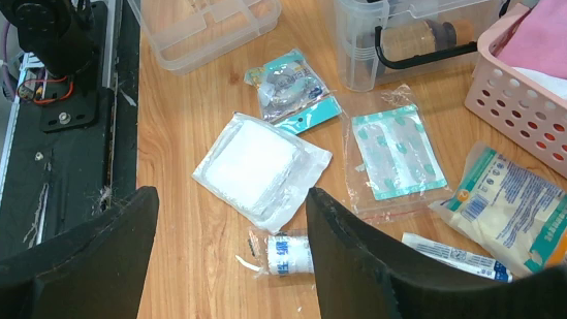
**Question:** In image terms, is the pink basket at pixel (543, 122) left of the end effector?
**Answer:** No.

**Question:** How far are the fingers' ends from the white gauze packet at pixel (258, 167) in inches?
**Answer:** The fingertips are 9.3 in from the white gauze packet at pixel (258, 167).

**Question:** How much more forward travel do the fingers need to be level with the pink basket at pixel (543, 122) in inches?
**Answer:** About 5.4 in along the axis.

